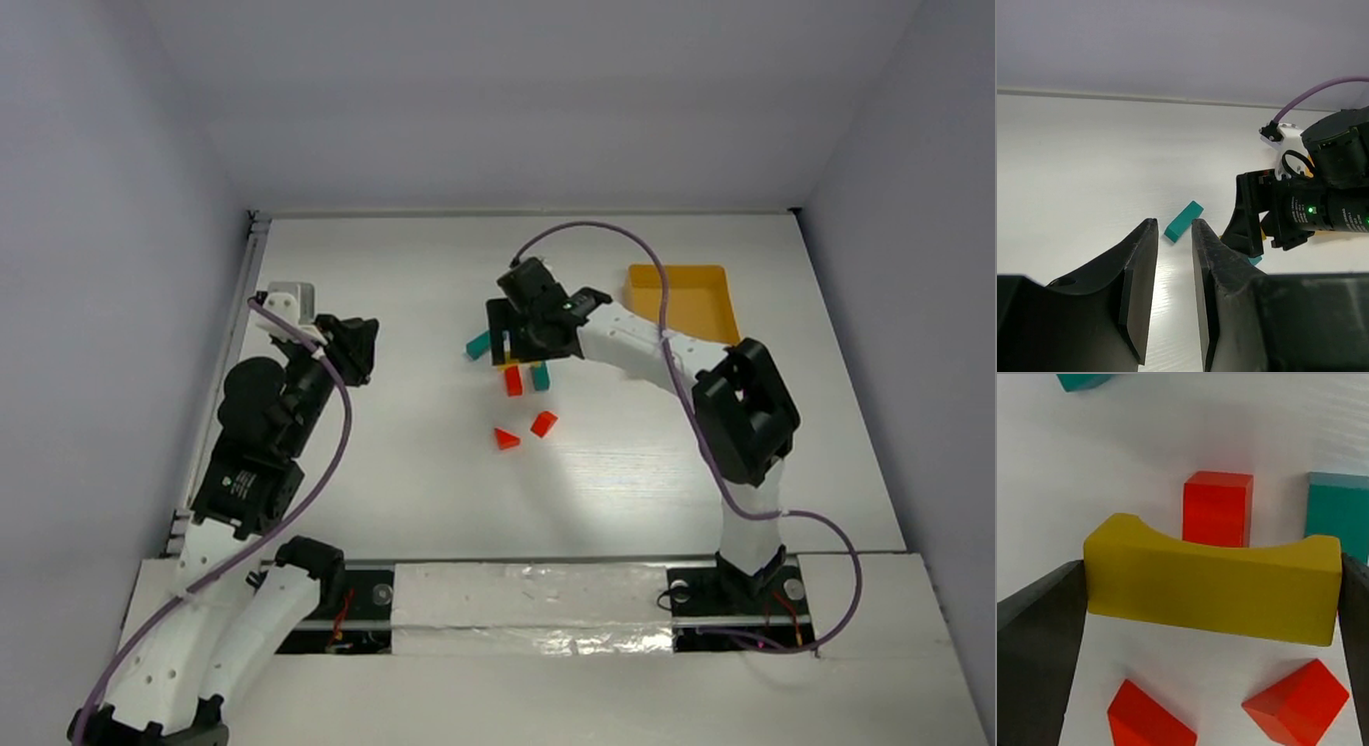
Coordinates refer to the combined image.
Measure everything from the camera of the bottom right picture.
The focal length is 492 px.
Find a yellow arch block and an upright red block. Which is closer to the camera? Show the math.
Yellow arch block: at (1213, 584), depth ≈ 14.3 cm
Upright red block: at (1218, 507), depth ≈ 19.0 cm
Depths: 14.3 < 19.0
Closer to the camera: yellow arch block
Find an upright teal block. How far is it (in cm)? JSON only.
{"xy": [1341, 513], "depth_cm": 18.4}
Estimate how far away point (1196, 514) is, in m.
0.192
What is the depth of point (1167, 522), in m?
0.223
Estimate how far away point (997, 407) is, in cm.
22.1
